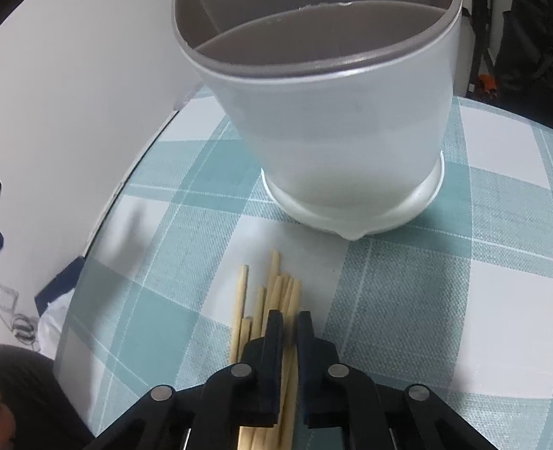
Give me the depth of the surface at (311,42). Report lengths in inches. about 2.5 in
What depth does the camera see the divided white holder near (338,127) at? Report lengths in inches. about 3.0 in
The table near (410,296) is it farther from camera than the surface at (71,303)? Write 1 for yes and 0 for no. 0
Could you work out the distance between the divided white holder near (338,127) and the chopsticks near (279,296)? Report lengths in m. about 0.093 m
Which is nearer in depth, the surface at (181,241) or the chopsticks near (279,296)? the chopsticks near (279,296)
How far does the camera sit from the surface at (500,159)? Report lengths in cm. about 13.2 cm
